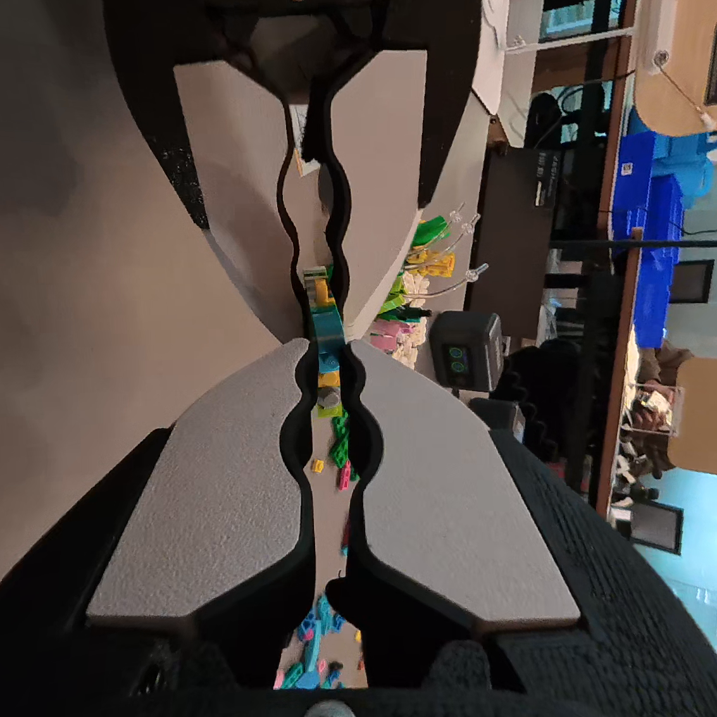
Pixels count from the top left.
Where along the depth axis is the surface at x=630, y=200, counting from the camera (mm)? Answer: Roughly 1813 mm
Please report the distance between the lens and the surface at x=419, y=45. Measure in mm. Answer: Roughly 135 mm
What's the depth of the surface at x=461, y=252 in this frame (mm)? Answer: Roughly 570 mm
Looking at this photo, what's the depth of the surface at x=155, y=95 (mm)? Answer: Roughly 129 mm
